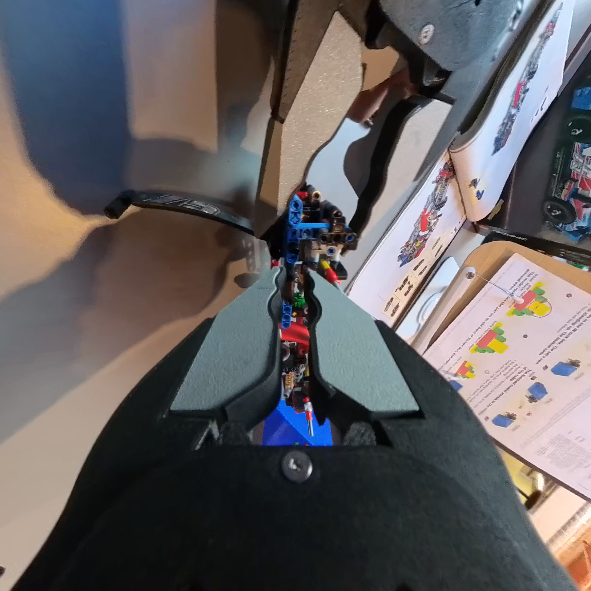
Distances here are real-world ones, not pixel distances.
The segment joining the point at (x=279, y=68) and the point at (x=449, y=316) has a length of 47.2 cm.
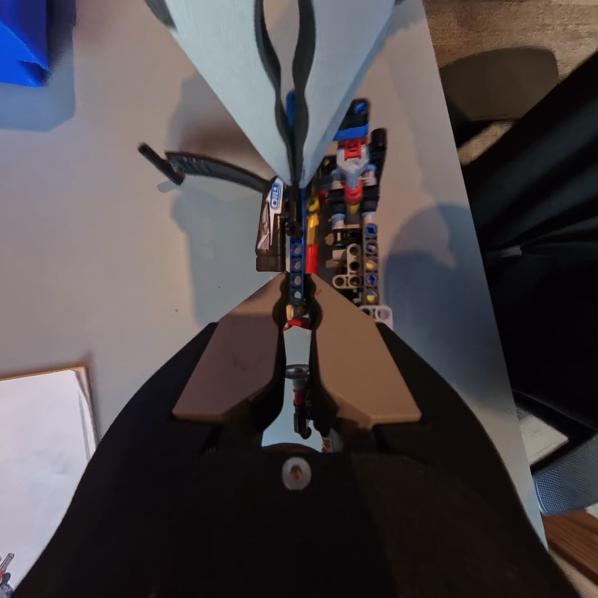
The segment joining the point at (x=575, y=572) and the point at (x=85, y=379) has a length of 112.2 cm.
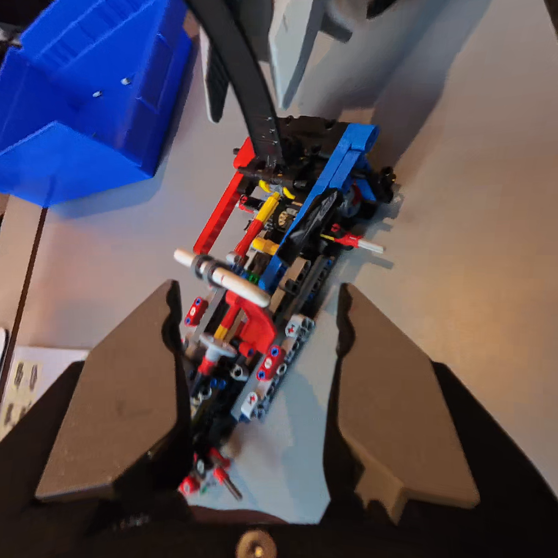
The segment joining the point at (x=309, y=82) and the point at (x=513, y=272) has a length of 22.0 cm.
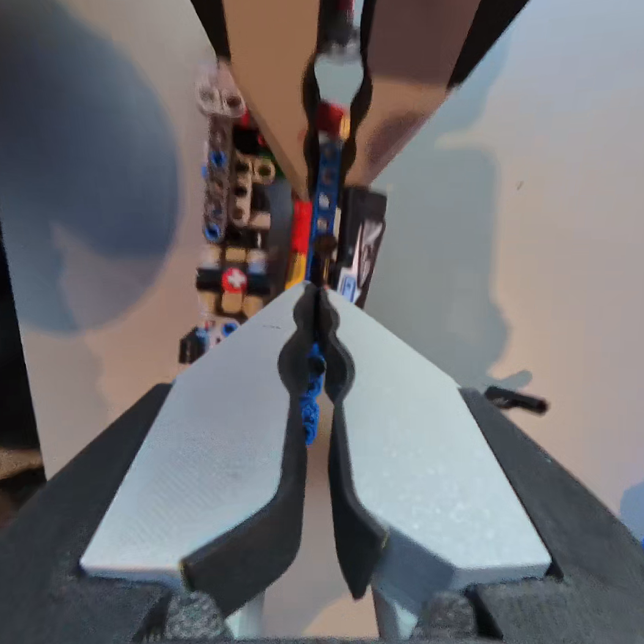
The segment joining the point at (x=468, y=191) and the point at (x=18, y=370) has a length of 31.1 cm.
